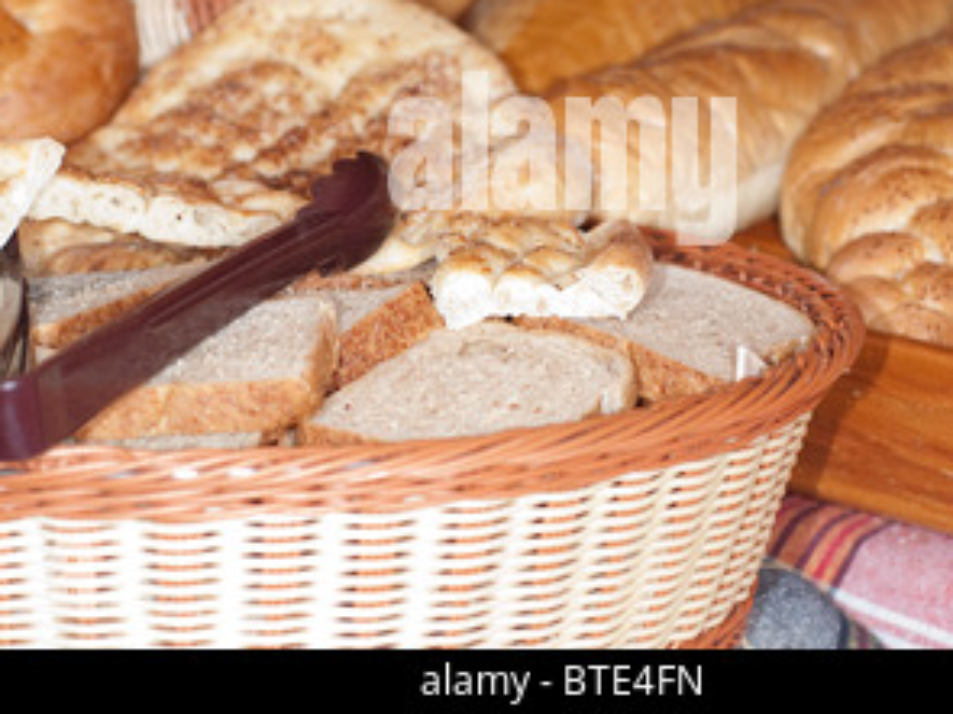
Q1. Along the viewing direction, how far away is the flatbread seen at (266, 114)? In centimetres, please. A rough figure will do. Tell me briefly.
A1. Looks like 119 cm.

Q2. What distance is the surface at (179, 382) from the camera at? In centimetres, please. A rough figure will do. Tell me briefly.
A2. About 96 cm from the camera.

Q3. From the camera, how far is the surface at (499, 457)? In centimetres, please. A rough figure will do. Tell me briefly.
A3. 91 cm or so.

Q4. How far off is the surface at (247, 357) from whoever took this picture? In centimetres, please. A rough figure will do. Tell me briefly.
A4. 98 cm.

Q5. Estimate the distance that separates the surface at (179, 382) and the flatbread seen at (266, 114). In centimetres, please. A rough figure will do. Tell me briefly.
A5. Around 25 cm.

